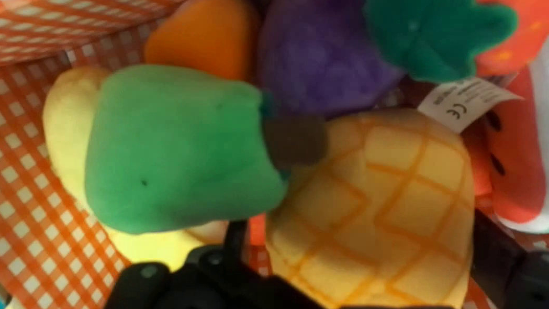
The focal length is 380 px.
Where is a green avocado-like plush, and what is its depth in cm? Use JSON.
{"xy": [182, 173], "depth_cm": 11.4}
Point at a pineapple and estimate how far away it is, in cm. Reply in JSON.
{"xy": [368, 240], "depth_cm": 12.0}
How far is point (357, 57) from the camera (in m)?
0.13
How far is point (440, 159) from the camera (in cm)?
12.7
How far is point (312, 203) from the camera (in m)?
0.13
